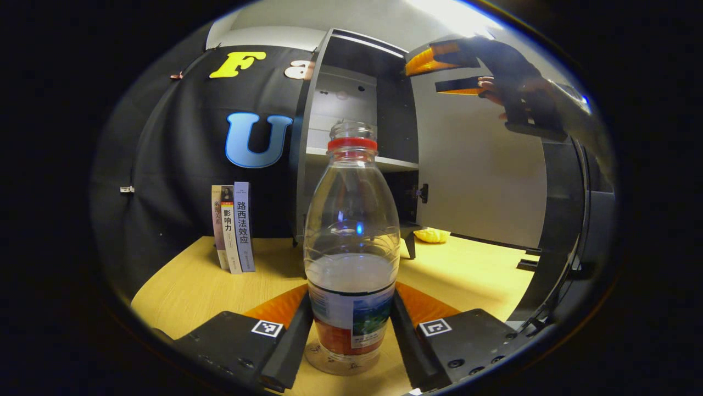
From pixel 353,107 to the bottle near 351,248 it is 77.4 centimeters.
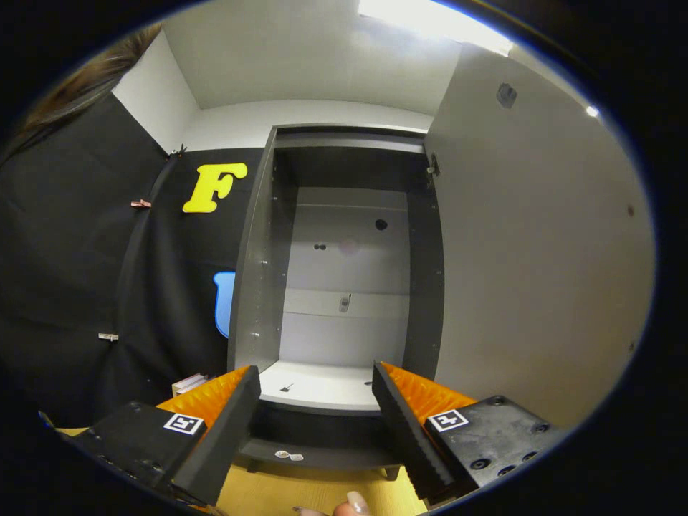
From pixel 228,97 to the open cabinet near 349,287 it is 182.5 centimeters.
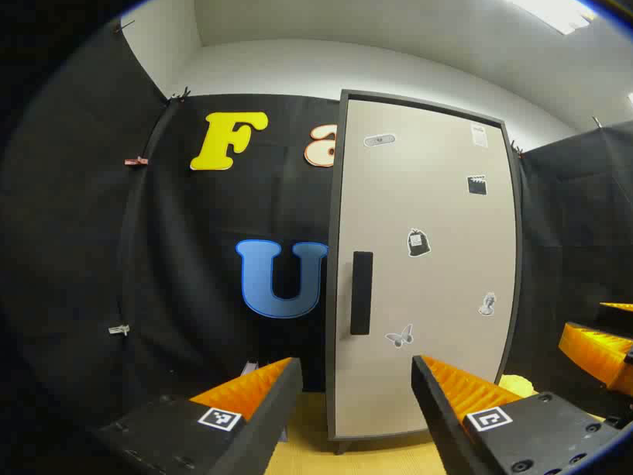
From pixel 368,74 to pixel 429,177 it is 111.0 centimeters.
